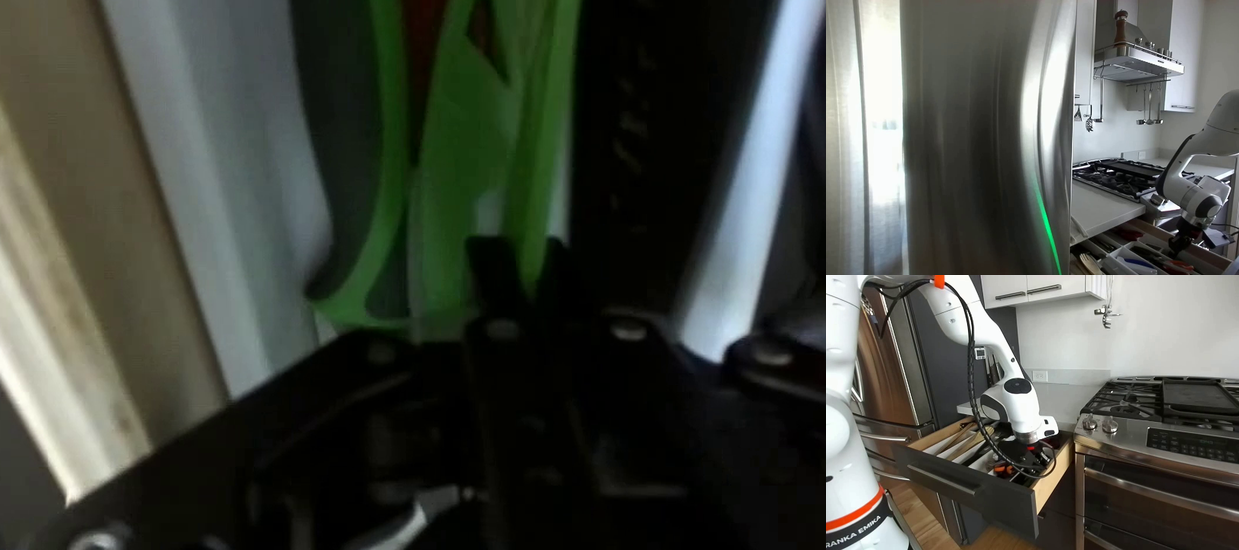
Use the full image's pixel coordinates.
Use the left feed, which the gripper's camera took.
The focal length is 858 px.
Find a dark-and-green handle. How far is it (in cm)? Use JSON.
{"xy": [347, 44], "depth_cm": 15.4}
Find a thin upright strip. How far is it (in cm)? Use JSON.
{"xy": [543, 136], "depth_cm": 14.9}
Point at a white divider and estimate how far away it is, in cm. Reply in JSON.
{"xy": [781, 67], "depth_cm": 12.9}
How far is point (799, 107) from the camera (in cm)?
13.5
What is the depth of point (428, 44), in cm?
15.6
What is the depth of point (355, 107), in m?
0.162
